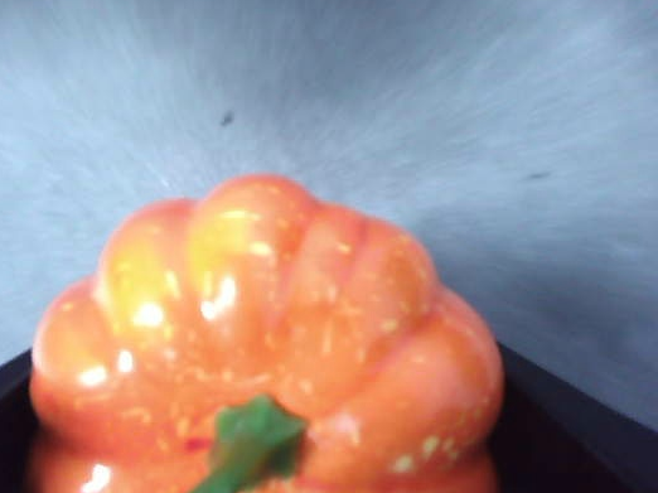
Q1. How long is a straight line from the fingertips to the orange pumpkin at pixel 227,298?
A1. About 0.049 metres

